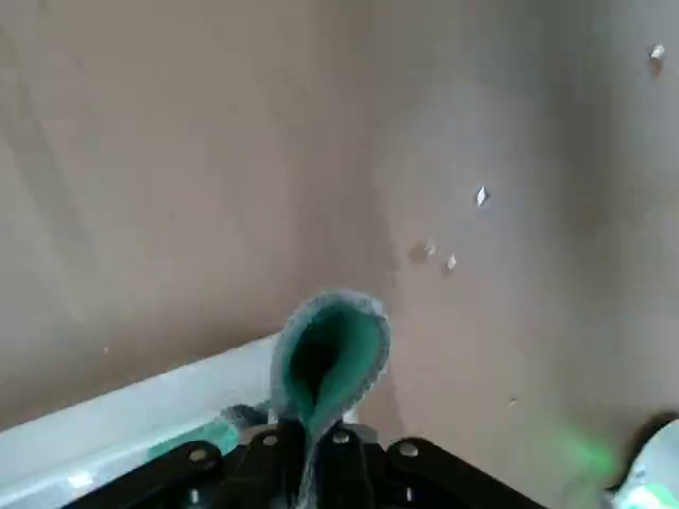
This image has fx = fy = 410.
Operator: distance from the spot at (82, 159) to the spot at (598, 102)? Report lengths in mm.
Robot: 428
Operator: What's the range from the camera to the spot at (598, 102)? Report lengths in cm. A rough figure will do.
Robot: 38
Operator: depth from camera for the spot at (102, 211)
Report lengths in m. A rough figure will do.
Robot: 0.27
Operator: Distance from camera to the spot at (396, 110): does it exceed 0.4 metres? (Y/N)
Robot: N.
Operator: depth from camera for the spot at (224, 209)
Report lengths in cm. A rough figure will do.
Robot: 29
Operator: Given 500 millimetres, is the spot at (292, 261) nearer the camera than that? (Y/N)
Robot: Y.
